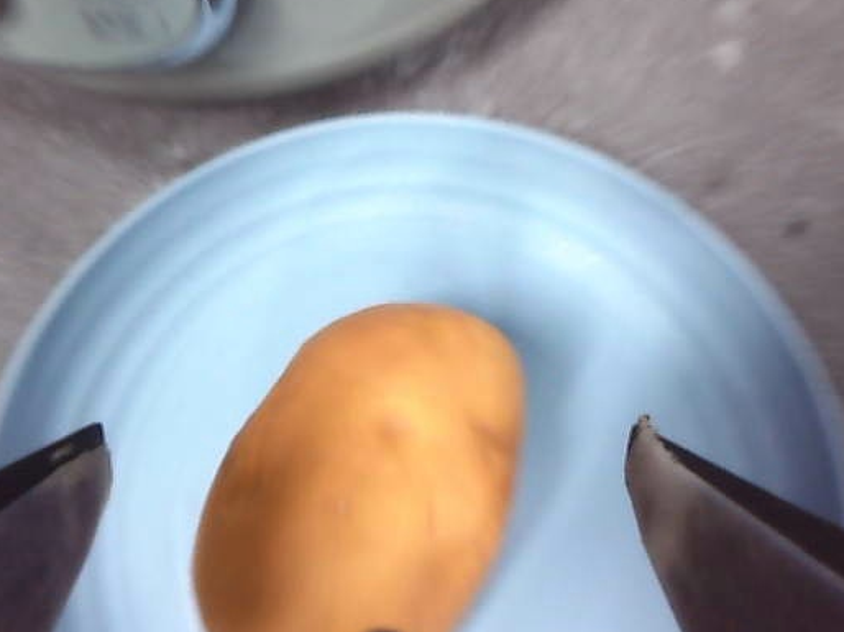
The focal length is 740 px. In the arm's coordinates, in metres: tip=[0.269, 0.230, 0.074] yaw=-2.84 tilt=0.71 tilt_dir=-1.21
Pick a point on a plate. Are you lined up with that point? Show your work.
Plate: pixel (621, 304)
Spot straight below the gripper: (371, 447)
Gap right in the image ≈ 0.063 m
Gap up in the image ≈ 0.044 m
Image right, in the arm's axes = (cos(yaw), sin(yaw)) = (cos(-2.84), sin(-2.84)) = (-0.955, -0.297)
Image up, in the arm's axes = (-sin(yaw), cos(yaw)) = (0.297, -0.955)
Move = gap right * image right + gap up * image up = 0.063 * (-0.955, -0.297) + 0.044 * (0.297, -0.955) = (-0.047, -0.061) m
New position = tip + move = (0.269, 0.230) + (-0.047, -0.061) = (0.222, 0.169) m
Length of the move = sqrt((-0.047)^2 + (-0.061)^2) = 0.077 m
Lined up (within 0.02 m)? 0.077 >= 0.02, so no
